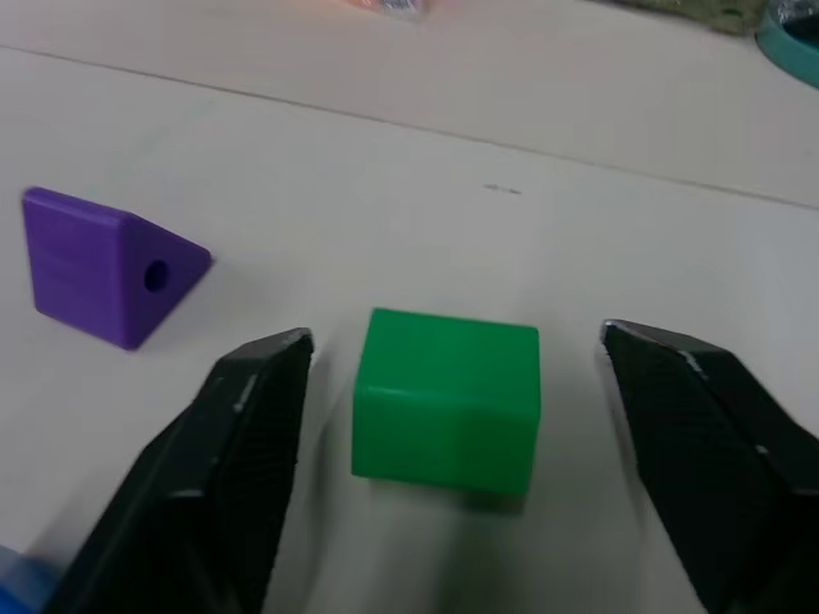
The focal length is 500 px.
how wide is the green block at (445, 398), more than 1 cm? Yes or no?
yes
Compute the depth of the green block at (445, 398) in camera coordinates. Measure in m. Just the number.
0.081
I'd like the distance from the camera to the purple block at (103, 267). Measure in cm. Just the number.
11.0
